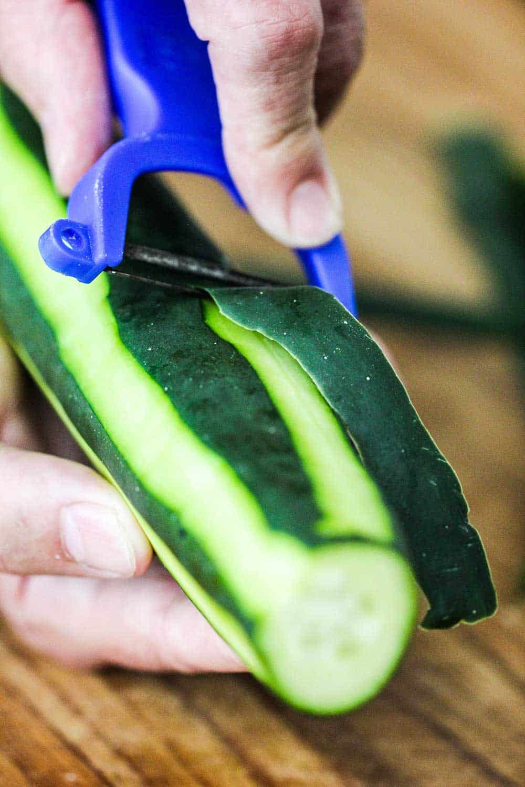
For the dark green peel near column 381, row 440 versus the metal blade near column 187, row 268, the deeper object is the metal blade.
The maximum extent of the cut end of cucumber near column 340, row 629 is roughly 4 centimeters.
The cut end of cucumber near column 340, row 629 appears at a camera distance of 26 centimeters.
